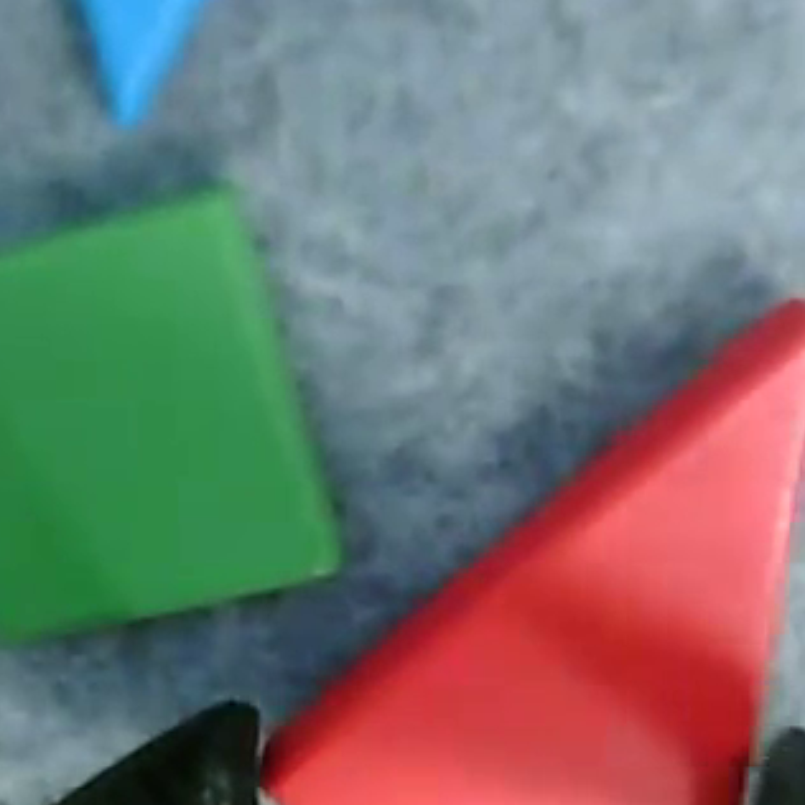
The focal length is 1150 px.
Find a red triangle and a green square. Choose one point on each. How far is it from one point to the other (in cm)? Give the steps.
Red triangle: pixel (531, 765), depth ≈ 11.4 cm
Green square: pixel (82, 388), depth ≈ 9.9 cm
Offset in the image plane ≈ 5.5 cm
Depth offset = 11.4 - 9.9 = 1.5 cm
Total distance = sqrt(offset in the image plane^2 + depth offset^2) = sqrt(5.5^2 + 1.5^2) = 5.7 cm
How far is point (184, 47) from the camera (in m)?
0.097
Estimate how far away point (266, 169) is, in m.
0.101
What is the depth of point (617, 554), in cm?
10.5
